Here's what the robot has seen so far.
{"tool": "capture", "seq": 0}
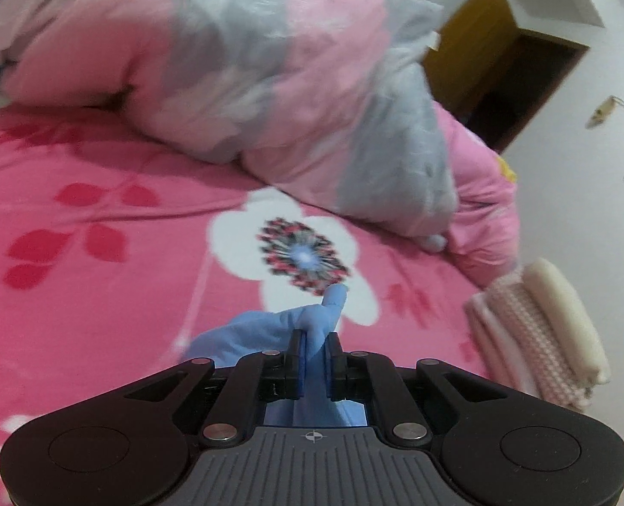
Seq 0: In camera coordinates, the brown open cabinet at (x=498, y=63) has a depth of 1979 millimetres.
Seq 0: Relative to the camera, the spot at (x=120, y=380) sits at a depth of 177 millimetres.
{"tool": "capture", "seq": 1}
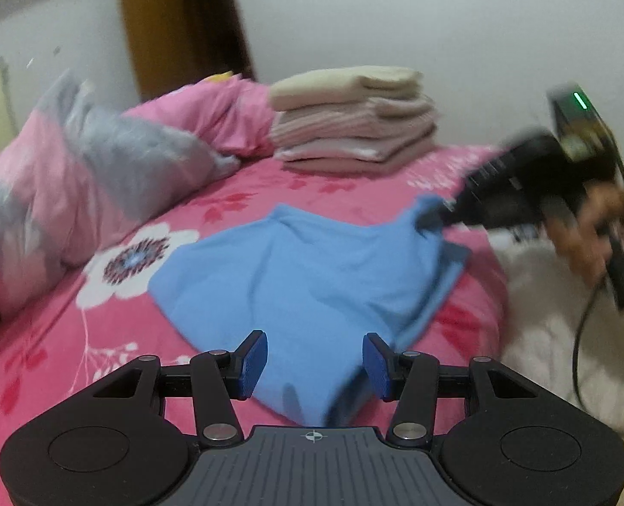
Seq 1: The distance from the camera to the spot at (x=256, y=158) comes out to 851 millimetres.
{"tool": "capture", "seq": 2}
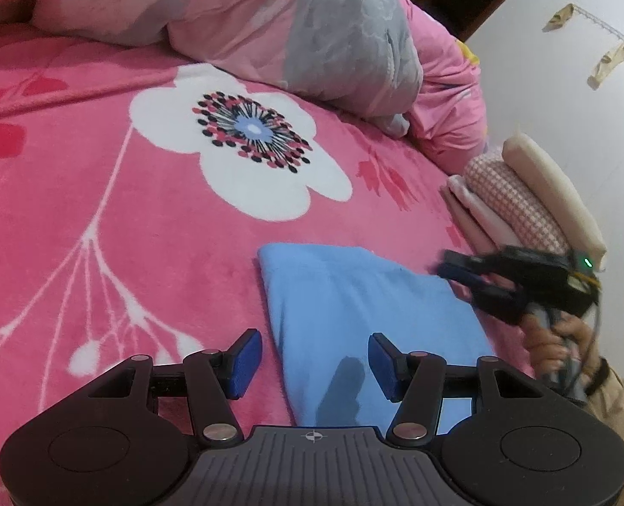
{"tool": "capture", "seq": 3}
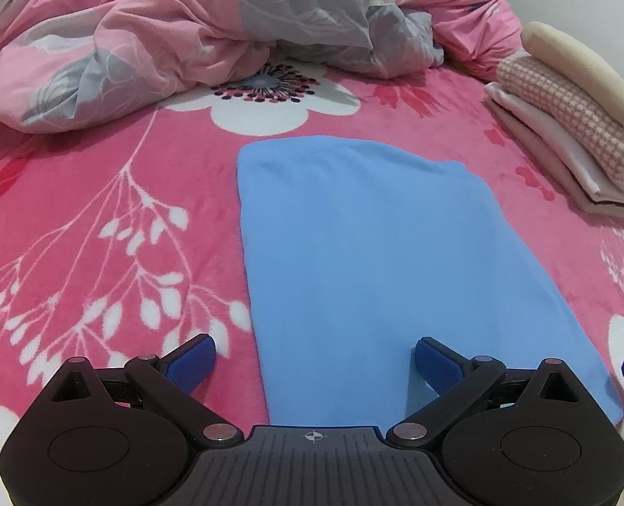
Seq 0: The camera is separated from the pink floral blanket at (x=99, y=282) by 219 millimetres.
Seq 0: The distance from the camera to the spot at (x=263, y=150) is 414 millimetres.
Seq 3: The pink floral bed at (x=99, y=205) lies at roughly 193 millimetres from the camera.
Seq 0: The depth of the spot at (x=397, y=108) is 443 millimetres.
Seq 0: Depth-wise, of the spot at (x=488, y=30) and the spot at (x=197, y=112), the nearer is the spot at (x=197, y=112).
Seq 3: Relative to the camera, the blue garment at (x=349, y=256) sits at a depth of 179 millimetres.
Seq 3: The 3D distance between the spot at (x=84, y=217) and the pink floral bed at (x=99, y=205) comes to 15 millimetres.
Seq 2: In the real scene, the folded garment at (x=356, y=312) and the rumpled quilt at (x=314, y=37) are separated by 355 millimetres, point to point.
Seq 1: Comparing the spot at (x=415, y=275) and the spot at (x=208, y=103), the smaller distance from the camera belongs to the spot at (x=415, y=275).
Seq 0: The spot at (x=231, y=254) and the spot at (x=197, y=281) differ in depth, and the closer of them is the spot at (x=197, y=281).
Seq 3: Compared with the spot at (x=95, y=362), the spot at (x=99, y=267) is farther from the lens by 34 millimetres.
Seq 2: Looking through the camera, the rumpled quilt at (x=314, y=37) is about 353 millimetres away.
